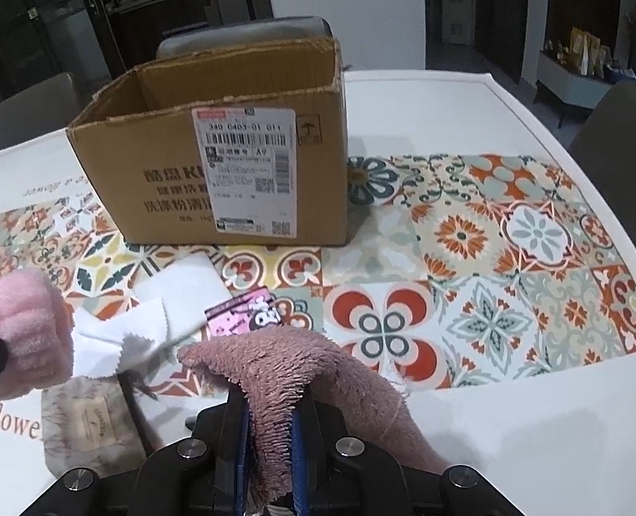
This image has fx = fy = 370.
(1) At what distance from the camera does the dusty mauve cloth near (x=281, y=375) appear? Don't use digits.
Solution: Four inches
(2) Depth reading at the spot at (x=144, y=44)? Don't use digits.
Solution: One hundred eight inches
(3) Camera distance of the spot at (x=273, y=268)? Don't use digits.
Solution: Thirteen inches
